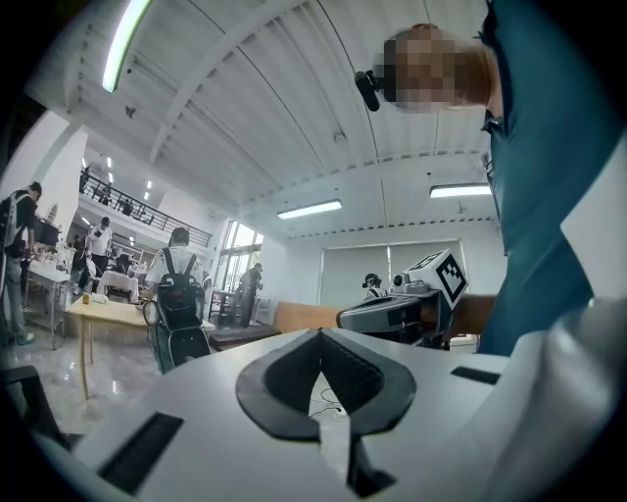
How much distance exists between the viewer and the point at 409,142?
50.33 inches

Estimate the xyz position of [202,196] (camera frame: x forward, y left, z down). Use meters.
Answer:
(2.180, 2.026, -1.006)

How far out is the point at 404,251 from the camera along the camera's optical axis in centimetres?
312.0

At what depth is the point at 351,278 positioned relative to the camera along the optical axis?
3504 millimetres

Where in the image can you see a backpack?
(182, 313)

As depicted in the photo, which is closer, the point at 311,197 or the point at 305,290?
the point at 311,197

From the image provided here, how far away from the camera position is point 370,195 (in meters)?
2.276

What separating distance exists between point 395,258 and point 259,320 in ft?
12.524

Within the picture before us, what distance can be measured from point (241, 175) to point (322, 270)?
110.99 inches

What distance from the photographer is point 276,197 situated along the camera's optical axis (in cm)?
248.0

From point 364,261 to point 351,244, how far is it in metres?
0.529

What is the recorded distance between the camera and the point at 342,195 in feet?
7.745

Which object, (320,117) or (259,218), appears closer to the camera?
(320,117)

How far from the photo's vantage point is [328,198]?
247.6 cm

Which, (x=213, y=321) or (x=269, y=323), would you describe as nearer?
(x=213, y=321)

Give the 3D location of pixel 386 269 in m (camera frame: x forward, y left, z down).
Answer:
(3.213, -1.644, 0.384)

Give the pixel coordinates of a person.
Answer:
(180, 259)

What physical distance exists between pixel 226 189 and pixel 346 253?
3.009 metres

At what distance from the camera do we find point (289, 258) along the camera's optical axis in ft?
14.081

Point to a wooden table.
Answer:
[103,315]
